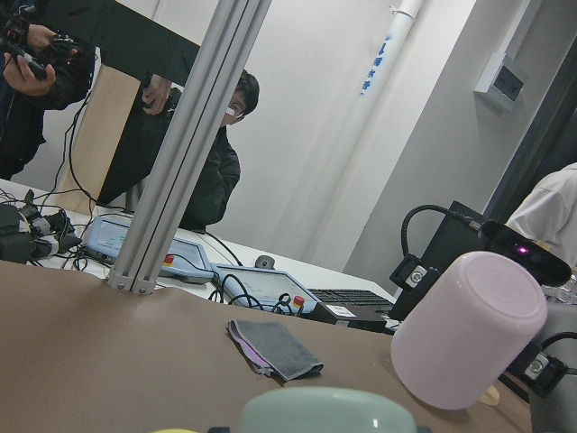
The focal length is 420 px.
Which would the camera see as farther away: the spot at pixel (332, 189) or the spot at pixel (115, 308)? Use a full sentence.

Comparing how far the spot at pixel (332, 189) and the spot at pixel (115, 308) are from the camera, the farther is the spot at pixel (332, 189).

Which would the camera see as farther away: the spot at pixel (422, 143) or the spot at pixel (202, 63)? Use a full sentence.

Comparing how far the spot at pixel (422, 143) and the spot at pixel (202, 63) are from the camera, the farther is the spot at pixel (422, 143).

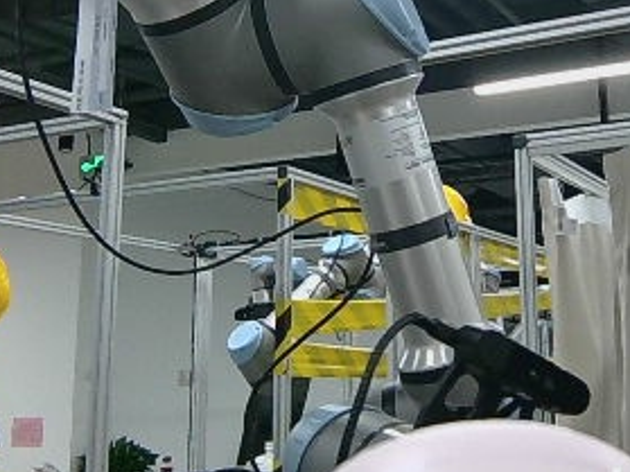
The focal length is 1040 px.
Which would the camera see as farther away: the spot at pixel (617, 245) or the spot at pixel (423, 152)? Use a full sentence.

Comparing how far the spot at pixel (617, 245) and the spot at pixel (423, 152) are from the camera, the farther is the spot at pixel (617, 245).

